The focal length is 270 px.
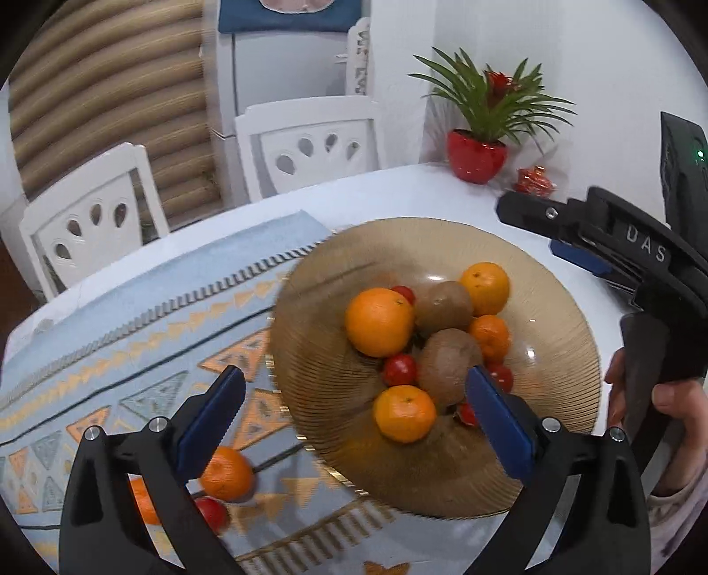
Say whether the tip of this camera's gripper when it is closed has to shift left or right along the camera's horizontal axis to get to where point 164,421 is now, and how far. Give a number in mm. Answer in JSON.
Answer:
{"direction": "left", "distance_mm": 59}

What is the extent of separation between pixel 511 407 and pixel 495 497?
96 mm

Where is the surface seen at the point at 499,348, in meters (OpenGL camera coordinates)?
(0.126, -0.050, -0.210)

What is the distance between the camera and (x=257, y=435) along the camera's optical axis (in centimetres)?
18.4

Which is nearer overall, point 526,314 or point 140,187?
point 526,314

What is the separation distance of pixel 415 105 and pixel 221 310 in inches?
25.37

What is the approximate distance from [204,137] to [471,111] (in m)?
1.408

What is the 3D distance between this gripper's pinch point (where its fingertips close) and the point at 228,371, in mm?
60

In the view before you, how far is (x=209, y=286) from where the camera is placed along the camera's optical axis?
293 mm

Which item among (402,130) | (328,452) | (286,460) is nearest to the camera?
(328,452)

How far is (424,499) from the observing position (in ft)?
0.398

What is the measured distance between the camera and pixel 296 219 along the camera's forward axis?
1.341ft

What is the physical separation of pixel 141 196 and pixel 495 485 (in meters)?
1.799

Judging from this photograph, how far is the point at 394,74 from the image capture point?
552 millimetres

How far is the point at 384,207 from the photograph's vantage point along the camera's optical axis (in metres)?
0.458

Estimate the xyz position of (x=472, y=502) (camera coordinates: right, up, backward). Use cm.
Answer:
(6.9, -12.4, -11.3)

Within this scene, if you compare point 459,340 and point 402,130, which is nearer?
point 459,340

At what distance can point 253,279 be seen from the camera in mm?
295

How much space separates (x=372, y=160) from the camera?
2.150ft

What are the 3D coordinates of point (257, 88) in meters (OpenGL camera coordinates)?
(-0.343, 0.717, -0.726)

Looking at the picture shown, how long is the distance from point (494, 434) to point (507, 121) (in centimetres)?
63.5

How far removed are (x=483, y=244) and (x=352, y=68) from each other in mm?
708

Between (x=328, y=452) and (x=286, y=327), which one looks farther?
(x=286, y=327)

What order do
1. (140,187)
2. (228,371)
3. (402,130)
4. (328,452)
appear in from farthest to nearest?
1. (140,187)
2. (402,130)
3. (328,452)
4. (228,371)

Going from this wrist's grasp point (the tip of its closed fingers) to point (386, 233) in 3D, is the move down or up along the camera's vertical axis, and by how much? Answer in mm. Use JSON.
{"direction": "up", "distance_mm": 93}

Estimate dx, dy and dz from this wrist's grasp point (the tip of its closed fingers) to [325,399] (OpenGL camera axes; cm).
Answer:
(-2.1, -4.6, -6.0)

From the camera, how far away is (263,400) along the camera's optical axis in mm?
205
